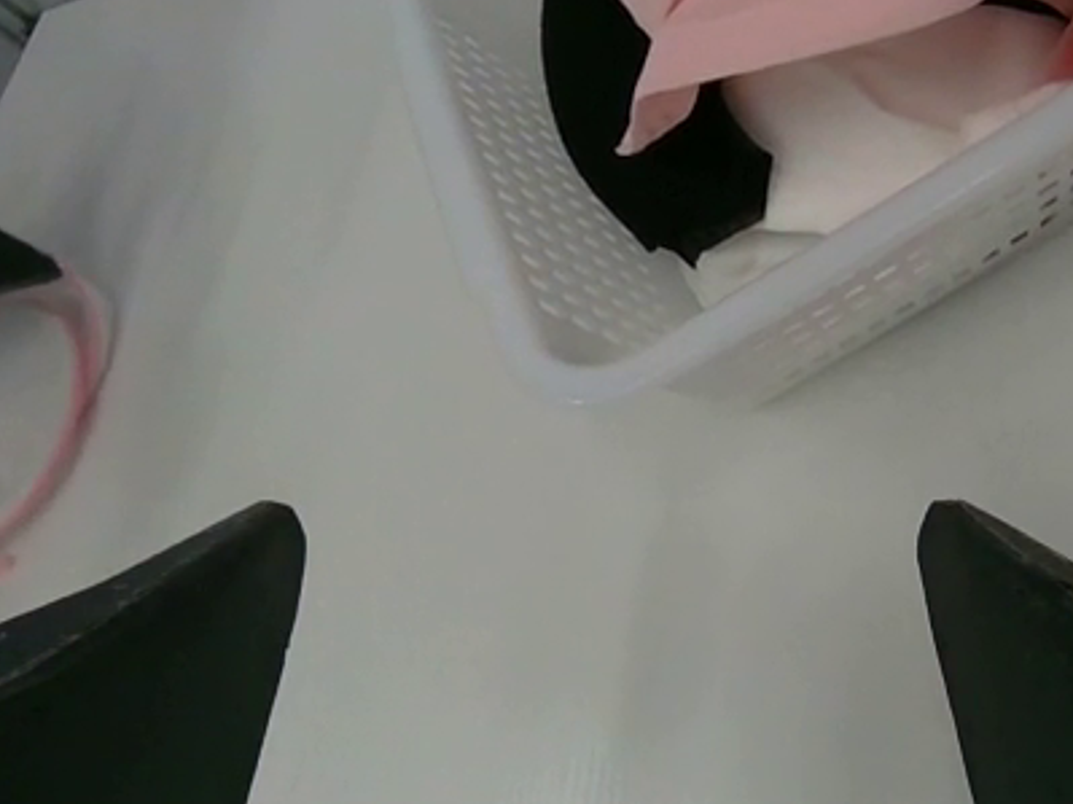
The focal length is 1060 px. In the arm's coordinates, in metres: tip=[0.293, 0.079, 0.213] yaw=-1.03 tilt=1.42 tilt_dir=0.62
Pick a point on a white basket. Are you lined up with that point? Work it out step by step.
White basket: pixel (595, 315)
Spot straight below the gripper: (939, 759)
Gap right in the picture ≈ -0.072 m
Gap up in the picture ≈ 0.130 m
Picture right, in the arm's axes = (cos(yaw), sin(yaw)) = (cos(-1.03), sin(-1.03)) = (0.515, -0.857)
Picture up, in the arm's axes = (-sin(yaw), cos(yaw)) = (0.857, 0.515)
Move = gap right · picture right + gap up · picture up = -0.072 · (0.515, -0.857) + 0.130 · (0.857, 0.515) = (0.074, 0.129) m
Goal = tip + move = (0.293, 0.079) + (0.074, 0.129) = (0.367, 0.208) m
Distance to move = √(0.074² + 0.129²) = 0.149 m
Lined up (within 0.02 m)? 0.149 ≥ 0.02, so no
